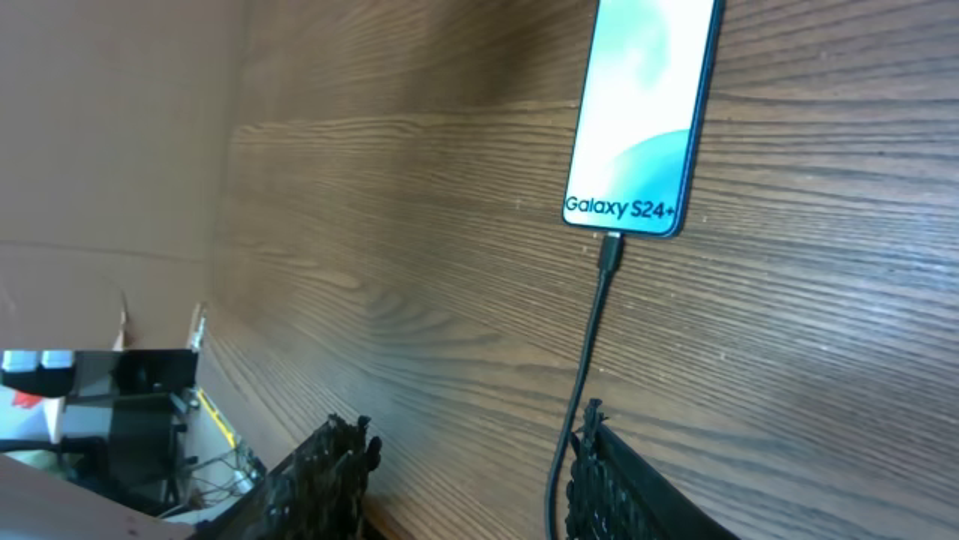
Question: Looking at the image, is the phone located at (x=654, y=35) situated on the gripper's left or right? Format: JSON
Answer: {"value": "right"}

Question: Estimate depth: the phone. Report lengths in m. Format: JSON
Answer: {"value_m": 0.275}

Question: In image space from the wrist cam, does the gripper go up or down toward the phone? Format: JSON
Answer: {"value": "up"}

